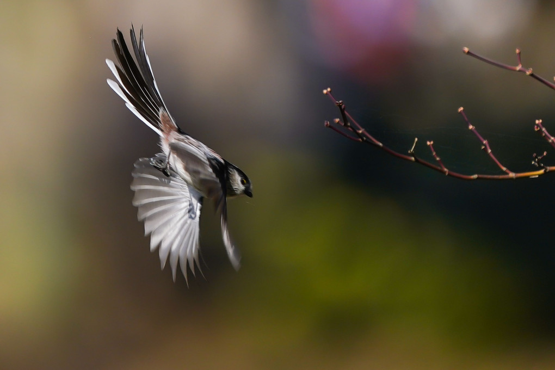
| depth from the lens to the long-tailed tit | 36 cm. |
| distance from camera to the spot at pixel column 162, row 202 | 41 cm. |
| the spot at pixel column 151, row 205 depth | 40 cm. |
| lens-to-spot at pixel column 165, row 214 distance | 41 cm. |
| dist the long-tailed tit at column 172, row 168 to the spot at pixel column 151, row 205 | 5 cm. |
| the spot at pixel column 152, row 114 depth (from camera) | 37 cm. |
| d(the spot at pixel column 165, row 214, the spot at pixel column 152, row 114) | 6 cm. |
